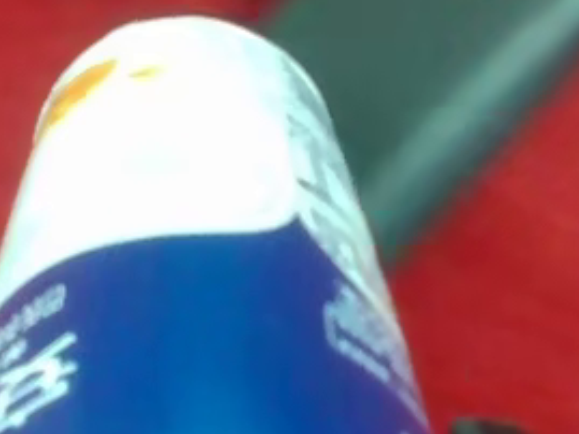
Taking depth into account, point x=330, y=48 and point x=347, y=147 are 2.5 centimetres apart.
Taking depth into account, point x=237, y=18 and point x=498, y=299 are 10.6 centimetres apart.
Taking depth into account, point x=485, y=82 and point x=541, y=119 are 3.5 centimetres apart.
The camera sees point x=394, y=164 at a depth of 33.1 centimetres.
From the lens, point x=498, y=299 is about 36.2 centimetres away.
